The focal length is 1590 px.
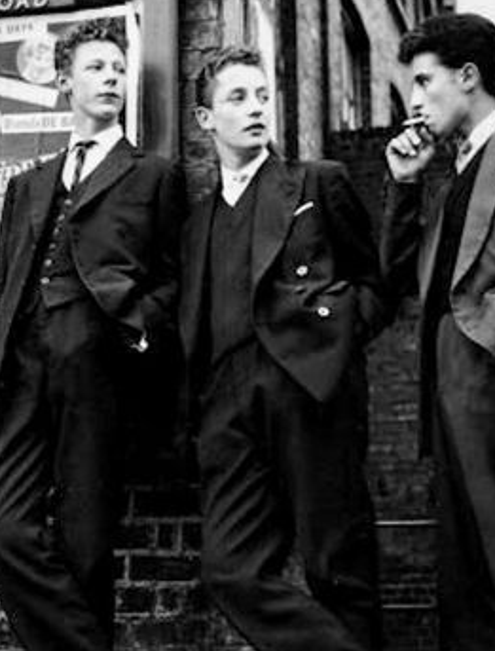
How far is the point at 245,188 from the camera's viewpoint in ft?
16.5

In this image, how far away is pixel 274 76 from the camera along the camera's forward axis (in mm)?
9202

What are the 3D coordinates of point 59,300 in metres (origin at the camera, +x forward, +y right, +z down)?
(5.02, -0.59, -0.08)

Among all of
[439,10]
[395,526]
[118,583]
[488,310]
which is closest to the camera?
[488,310]

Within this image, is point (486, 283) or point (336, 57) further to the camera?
point (336, 57)

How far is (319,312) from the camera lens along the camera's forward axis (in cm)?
475

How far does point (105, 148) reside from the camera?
5.29 meters

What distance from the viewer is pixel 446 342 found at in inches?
186

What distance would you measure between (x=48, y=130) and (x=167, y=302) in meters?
1.46

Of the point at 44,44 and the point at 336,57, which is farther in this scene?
the point at 336,57

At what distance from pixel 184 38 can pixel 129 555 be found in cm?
198

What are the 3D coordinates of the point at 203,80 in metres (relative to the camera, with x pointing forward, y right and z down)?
(5.24, -0.14, -0.81)

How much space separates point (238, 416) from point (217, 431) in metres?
0.08

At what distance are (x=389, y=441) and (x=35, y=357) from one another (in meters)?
6.53

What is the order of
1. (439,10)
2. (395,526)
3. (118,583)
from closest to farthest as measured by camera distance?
(118,583) → (395,526) → (439,10)

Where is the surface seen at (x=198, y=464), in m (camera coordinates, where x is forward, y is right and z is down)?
(5.37, -0.17, 0.46)

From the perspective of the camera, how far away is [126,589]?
5817mm

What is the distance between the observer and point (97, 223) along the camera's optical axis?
5087 mm

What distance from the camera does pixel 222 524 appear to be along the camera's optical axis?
186 inches

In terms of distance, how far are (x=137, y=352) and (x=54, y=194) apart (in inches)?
25.2

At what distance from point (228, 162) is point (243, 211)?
21cm

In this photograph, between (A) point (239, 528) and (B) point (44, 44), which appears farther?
(B) point (44, 44)

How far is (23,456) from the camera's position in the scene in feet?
16.4
